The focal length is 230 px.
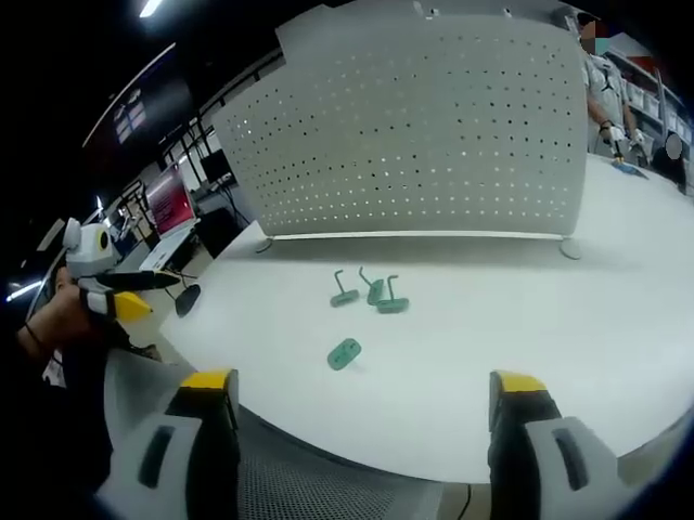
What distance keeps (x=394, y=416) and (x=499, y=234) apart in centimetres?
33.9

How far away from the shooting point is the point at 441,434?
16.8cm

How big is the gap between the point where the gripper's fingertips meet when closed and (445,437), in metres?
0.136

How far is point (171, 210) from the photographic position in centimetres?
63.2

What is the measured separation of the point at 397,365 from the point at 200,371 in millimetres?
335

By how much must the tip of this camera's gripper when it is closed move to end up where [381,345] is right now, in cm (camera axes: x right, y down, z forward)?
(1.4, 4.2, 14.4)

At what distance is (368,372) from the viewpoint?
0.812ft

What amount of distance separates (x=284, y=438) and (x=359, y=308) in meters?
0.208

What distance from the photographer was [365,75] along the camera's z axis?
0.820 feet

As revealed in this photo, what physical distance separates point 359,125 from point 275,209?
28.8cm

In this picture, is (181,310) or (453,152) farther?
(181,310)

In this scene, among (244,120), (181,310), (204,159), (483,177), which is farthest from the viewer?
(204,159)

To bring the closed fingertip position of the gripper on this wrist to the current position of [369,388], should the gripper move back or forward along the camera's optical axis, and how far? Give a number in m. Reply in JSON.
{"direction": "forward", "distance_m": 0.103}

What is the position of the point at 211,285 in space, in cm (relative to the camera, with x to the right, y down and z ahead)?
(-38.8, 5.1, 50.6)

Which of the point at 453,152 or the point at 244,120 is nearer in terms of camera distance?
the point at 453,152

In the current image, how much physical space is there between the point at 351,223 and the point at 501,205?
288mm

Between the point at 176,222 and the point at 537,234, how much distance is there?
42.66 inches

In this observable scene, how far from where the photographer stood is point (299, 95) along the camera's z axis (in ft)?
0.979

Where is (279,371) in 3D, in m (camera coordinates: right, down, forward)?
(-0.111, 0.143, 0.274)

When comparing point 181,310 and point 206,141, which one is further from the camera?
point 206,141

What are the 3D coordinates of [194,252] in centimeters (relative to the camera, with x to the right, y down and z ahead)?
(-286.7, -22.6, 319.8)

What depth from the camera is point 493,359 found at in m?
0.211

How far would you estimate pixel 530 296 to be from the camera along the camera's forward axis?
25.0cm

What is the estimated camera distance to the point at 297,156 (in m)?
0.388

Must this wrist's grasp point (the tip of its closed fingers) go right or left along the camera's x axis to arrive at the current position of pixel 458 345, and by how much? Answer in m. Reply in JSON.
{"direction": "right", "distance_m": 0.102}

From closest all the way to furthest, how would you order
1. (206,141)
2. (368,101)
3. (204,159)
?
(368,101) → (204,159) → (206,141)

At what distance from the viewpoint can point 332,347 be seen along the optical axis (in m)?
0.287
